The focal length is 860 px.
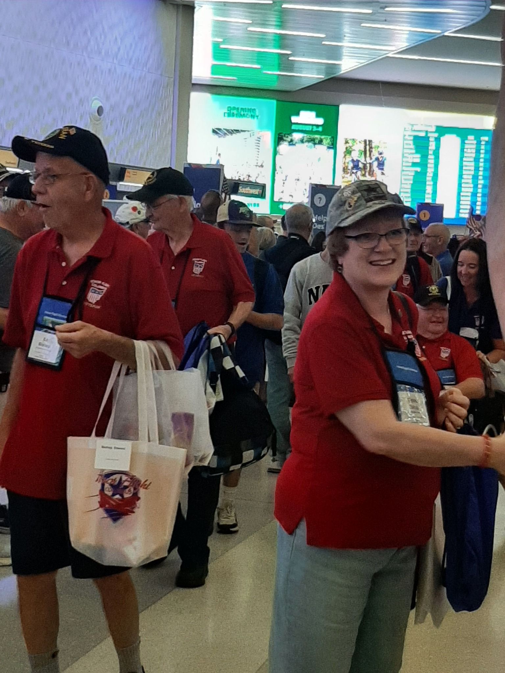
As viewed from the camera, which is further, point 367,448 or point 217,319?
point 217,319

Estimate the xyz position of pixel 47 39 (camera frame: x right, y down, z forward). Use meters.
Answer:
(-2.27, -3.29, 9.49)

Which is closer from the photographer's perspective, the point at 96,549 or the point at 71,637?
the point at 96,549

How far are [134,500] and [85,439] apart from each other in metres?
0.21

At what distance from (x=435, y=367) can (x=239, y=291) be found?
1.01m

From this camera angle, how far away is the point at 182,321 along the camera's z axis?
3.90 m

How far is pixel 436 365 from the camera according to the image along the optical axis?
414 centimetres

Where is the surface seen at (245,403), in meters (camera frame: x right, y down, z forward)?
(-0.03, 0.27, 3.49)

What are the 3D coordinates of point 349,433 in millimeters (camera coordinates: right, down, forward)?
(205, 206, 1809)

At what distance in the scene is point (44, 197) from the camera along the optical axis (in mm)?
2375

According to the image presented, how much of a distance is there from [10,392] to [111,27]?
8747mm

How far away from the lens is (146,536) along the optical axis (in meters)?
2.27

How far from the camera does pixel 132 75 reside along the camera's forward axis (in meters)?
10.7

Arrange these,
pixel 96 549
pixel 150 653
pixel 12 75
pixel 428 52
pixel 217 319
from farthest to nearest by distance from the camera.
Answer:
pixel 428 52, pixel 12 75, pixel 217 319, pixel 150 653, pixel 96 549

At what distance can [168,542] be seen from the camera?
7.61 feet

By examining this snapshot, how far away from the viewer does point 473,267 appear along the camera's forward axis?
5.03 metres

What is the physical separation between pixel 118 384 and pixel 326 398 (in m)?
0.79

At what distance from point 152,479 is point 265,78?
16.7 m

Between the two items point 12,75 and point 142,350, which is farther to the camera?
point 12,75

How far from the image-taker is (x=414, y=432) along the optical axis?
1.67 m

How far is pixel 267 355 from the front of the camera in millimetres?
5836

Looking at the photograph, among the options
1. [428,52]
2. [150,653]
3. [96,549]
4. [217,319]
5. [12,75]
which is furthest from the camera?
[428,52]

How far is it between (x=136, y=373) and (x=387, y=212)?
33.3 inches
